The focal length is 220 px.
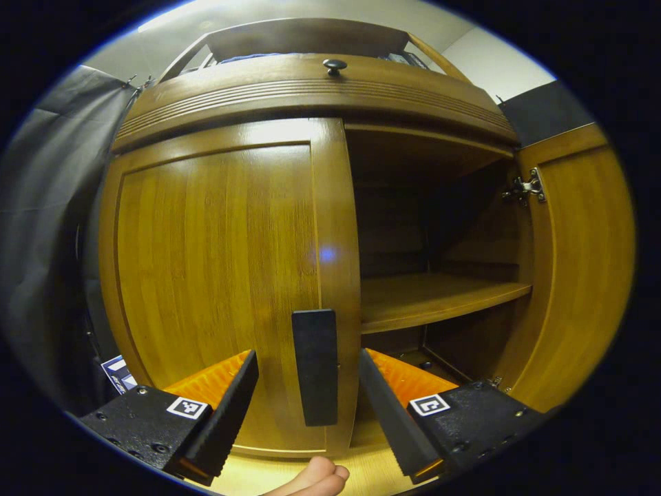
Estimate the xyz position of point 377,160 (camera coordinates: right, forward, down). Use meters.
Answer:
(0.067, 0.276, -0.136)

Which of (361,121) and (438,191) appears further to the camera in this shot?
(438,191)

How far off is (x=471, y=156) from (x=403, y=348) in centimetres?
56.2

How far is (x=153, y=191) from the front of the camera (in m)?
0.148

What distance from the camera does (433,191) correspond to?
1.513ft

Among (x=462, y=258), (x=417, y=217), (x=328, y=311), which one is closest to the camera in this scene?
(x=328, y=311)

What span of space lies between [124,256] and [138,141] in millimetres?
142

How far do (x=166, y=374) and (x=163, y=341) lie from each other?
0.172 feet

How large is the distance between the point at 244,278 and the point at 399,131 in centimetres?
20.9

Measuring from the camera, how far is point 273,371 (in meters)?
0.161

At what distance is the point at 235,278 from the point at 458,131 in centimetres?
28.4

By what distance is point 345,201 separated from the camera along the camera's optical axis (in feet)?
0.549

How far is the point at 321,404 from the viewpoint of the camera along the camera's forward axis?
13.6 centimetres

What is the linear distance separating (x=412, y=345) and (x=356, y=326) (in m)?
0.503

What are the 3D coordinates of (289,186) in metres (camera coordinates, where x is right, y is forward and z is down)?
(-0.031, 0.164, -0.055)

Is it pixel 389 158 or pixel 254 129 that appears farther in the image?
pixel 389 158

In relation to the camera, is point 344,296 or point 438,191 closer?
point 344,296

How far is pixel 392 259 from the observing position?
51.9cm

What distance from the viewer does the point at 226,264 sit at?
0.519 ft

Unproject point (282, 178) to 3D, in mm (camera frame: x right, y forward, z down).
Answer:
(-37, 163, -63)

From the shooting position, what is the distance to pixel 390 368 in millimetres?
114

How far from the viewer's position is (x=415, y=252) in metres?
0.524

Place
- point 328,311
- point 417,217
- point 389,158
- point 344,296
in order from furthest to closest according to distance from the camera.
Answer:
1. point 417,217
2. point 389,158
3. point 344,296
4. point 328,311
